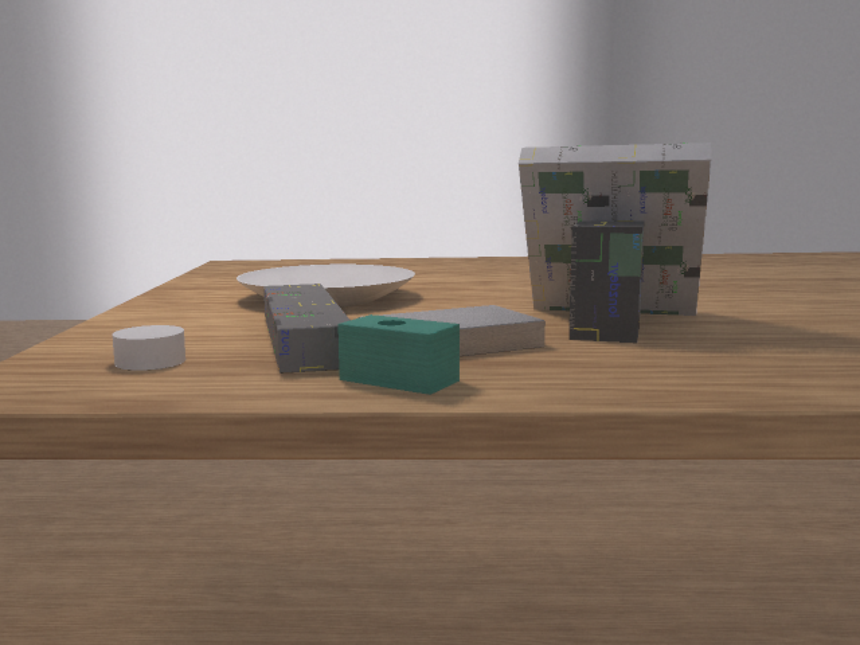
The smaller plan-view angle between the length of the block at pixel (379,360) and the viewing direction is 60°.
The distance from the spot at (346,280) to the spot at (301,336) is 41 centimetres.
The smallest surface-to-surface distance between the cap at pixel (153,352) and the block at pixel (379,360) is 14 centimetres.
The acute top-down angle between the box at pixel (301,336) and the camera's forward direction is 14°.
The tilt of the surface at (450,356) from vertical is 0°.
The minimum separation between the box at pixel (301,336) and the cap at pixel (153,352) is 7 centimetres.
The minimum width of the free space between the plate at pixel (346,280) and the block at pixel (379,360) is 23 centimetres.
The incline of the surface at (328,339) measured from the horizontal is 90°.
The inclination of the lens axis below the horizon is 11°.
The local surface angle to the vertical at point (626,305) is 0°.
